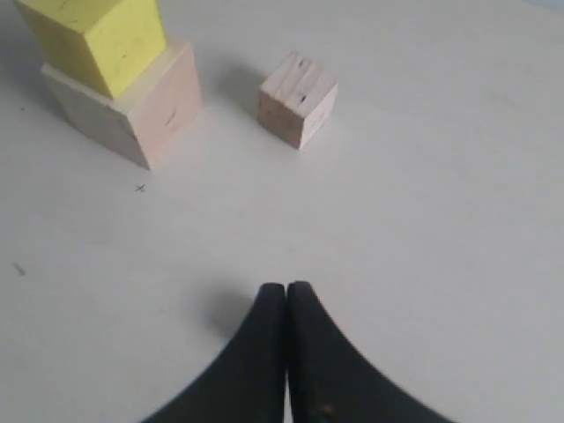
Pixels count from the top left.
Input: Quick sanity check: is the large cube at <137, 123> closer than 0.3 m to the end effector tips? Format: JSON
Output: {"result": true}
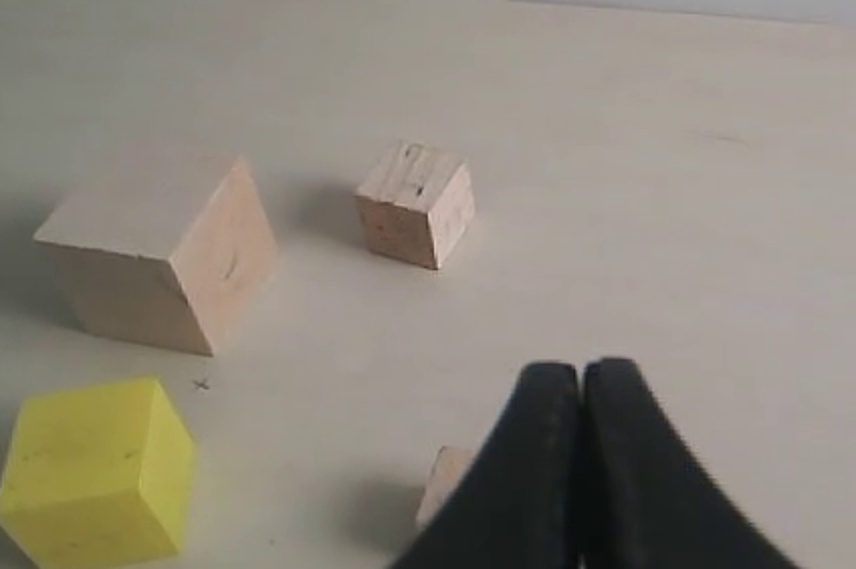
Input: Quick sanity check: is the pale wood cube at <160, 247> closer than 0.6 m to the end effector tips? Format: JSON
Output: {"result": true}
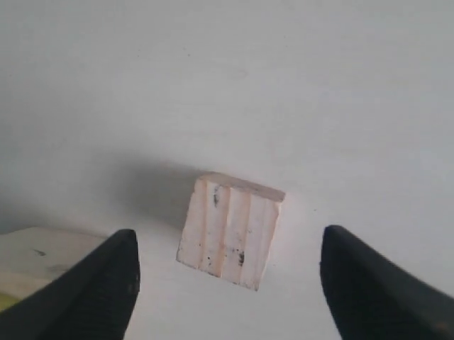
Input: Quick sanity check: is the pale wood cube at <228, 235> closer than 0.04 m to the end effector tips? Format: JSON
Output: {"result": false}
